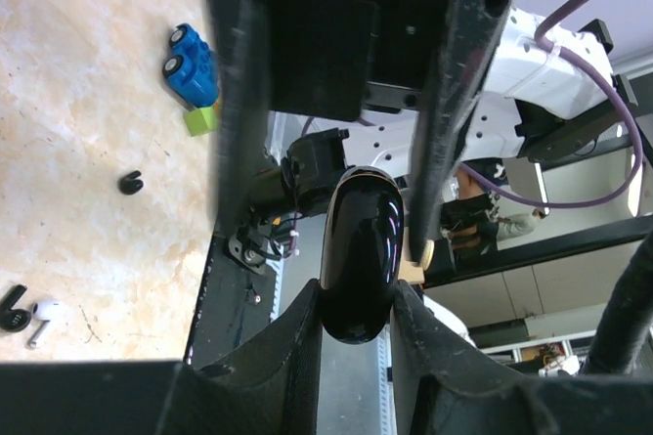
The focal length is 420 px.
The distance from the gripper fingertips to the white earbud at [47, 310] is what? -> Around 24.4 cm.
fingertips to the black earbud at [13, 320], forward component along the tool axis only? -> Around 4.5 cm.
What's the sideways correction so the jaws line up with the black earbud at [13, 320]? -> 21.4 cm left.
